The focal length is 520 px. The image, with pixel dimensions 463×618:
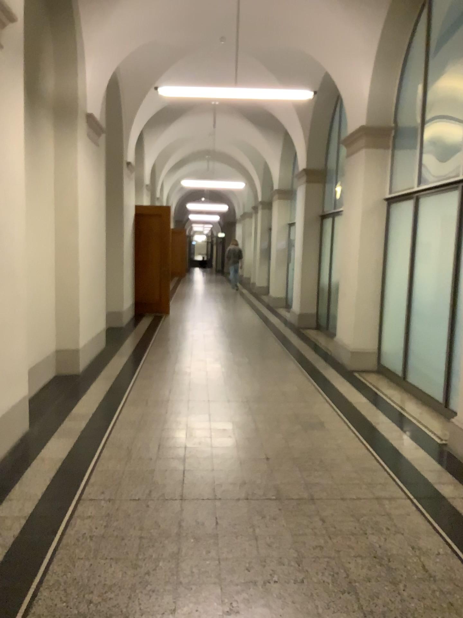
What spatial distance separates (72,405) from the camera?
15.5 ft

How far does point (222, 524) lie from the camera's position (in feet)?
9.36

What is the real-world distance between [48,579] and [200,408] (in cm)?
255

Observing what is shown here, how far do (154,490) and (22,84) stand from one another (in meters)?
2.96

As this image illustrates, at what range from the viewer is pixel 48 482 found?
3271 mm

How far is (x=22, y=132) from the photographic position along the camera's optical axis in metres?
3.73

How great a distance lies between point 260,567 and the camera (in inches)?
98.2

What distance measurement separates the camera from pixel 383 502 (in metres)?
3.15

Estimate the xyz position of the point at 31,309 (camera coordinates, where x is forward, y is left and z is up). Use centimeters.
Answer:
(446, 173, -2)

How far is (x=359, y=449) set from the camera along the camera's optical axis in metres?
3.96

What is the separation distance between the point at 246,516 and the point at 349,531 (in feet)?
1.88

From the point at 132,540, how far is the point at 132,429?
1595 millimetres

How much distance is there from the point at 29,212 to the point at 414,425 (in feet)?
13.2

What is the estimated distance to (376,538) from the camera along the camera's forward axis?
2760 mm

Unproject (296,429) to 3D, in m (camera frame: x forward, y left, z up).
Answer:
(4.35, -0.54, -1.03)

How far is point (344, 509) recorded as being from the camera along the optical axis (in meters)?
3.05

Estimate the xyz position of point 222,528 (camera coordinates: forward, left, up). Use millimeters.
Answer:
(2807, 58, -1196)
